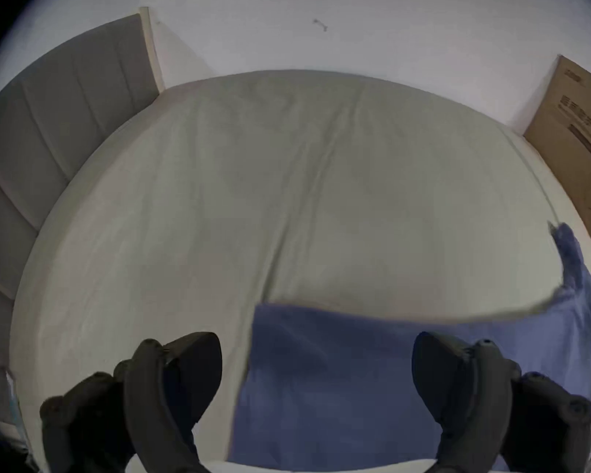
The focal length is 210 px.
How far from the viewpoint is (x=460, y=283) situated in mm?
143

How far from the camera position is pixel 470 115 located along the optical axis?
0.410 meters

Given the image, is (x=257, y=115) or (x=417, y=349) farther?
(x=257, y=115)

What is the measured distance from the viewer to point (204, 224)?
186mm

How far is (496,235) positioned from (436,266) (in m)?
0.119

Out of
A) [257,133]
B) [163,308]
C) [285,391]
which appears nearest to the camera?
[285,391]

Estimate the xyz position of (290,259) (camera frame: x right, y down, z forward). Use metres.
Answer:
(-0.004, 0.018, 0.163)

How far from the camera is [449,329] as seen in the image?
0.121 metres

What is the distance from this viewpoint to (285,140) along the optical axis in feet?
0.859

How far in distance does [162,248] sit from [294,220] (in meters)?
0.128

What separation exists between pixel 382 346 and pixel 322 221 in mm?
114

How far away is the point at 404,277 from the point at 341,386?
96 millimetres

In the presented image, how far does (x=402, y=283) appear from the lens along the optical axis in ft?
0.484

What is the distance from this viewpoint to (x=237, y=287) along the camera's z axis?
0.497ft

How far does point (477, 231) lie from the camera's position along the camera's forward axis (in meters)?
0.173

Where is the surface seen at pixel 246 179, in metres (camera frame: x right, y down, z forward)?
(-0.053, -0.062, 0.218)

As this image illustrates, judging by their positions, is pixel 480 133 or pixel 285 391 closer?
pixel 285 391

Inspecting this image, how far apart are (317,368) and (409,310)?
8.0 centimetres

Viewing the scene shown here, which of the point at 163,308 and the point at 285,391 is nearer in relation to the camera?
the point at 285,391

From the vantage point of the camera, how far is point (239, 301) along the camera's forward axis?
14.5cm

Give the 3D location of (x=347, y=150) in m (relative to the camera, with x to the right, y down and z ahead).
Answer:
(0.065, -0.111, 0.247)

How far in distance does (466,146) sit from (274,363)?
1.474ft

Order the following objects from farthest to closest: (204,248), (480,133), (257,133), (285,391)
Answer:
(480,133), (257,133), (204,248), (285,391)
